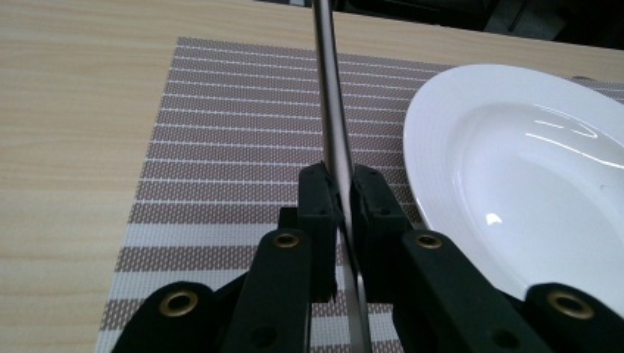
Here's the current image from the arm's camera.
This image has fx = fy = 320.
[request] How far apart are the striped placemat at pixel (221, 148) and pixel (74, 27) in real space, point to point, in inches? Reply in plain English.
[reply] The striped placemat at pixel (221, 148) and pixel (74, 27) are 5.8 inches apart.
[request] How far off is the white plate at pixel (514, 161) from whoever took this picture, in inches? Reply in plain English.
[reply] The white plate at pixel (514, 161) lies at roughly 8.3 inches from the camera.
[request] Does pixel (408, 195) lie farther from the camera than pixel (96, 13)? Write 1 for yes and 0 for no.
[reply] 0
